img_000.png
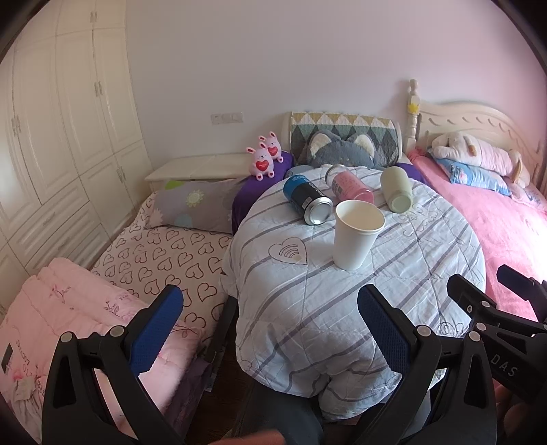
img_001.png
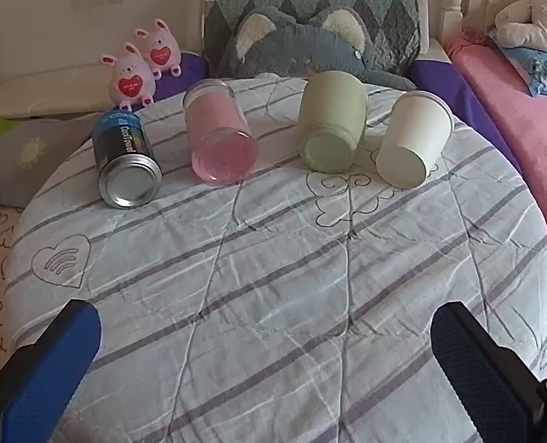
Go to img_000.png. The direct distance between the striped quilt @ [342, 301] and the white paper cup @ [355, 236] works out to 94 mm.
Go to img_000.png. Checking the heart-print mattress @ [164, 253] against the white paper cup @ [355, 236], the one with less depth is the white paper cup.
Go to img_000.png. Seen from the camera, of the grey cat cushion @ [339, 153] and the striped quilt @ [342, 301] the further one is the grey cat cushion.
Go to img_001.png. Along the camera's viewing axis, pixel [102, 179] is 361 mm out.
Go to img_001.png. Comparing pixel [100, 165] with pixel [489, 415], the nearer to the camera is pixel [489, 415].
